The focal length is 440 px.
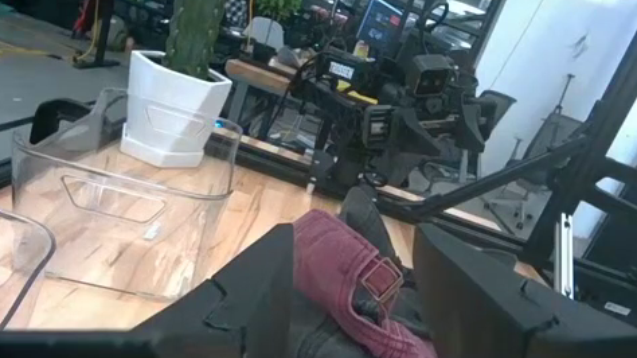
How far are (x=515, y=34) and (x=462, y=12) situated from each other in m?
0.629

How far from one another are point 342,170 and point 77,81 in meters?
3.673

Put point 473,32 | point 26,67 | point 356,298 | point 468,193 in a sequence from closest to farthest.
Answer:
1. point 356,298
2. point 468,193
3. point 26,67
4. point 473,32

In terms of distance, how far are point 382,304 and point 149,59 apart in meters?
0.518

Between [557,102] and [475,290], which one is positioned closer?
[475,290]

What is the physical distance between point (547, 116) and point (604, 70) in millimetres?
591

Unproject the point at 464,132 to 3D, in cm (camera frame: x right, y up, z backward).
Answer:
(19.0, 6.1, -56.6)

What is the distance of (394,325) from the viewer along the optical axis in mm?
286

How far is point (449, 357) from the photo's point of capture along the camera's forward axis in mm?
87

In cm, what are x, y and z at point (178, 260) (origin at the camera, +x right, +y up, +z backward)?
(-11.6, -6.7, -36.1)

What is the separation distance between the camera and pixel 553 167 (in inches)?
28.49

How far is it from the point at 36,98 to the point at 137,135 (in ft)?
9.772

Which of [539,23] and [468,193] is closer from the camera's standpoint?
[468,193]

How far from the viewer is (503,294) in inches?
2.75

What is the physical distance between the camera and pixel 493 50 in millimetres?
4491

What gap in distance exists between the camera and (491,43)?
4515mm

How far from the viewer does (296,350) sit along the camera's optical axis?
0.818 ft

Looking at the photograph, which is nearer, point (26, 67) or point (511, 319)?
point (511, 319)

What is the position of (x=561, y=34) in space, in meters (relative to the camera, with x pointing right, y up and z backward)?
(2.301, 1.371, -4.074)

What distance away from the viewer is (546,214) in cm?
74.8

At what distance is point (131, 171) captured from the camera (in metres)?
0.575

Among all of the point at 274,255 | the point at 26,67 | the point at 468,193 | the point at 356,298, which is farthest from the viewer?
the point at 26,67

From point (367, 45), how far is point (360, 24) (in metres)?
0.159
